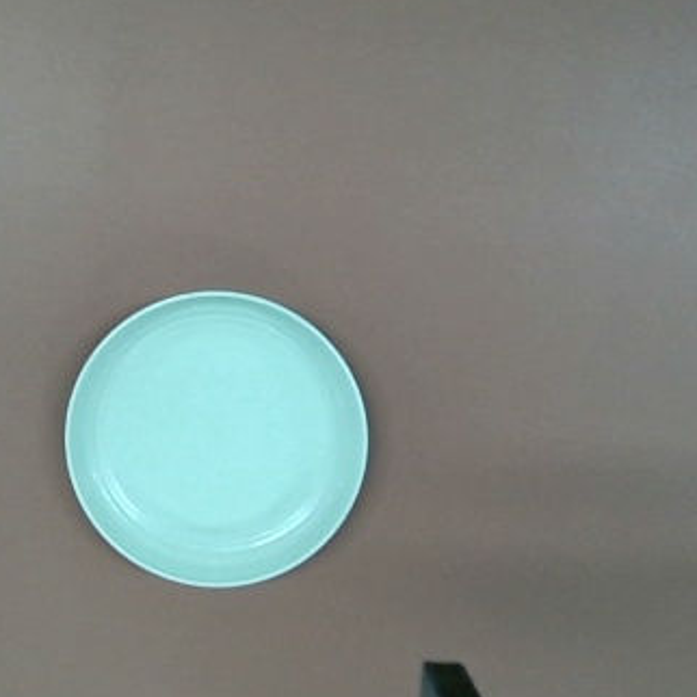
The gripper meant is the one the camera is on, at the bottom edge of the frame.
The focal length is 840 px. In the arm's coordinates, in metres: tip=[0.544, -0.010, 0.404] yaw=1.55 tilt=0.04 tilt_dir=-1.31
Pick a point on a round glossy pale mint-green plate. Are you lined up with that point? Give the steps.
Round glossy pale mint-green plate: pixel (215, 410)
Spot straight below the gripper: (236, 388)
Error right in the picture ≈ -0.015 m
Error up in the picture ≈ -0.014 m
Picture right, in the arm's axes = (cos(yaw), sin(yaw)) = (cos(1.55), sin(1.55)) = (0.021, 1.000)
Picture up, in the arm's axes = (-sin(yaw), cos(yaw)) = (-1.000, 0.021)
Move = error right × picture right + error up × picture up = -0.015 × (0.021, 1.000) + (-0.014) × (-1.000, 0.021) = (0.014, -0.015) m
New position = tip + move = (0.544, -0.010) + (0.014, -0.015) = (0.558, -0.025) m
Distance to move = √(0.014² + (-0.015)²) = 0.021 m
Lined up (within 0.02 m)? 0.021 ≥ 0.02, so no
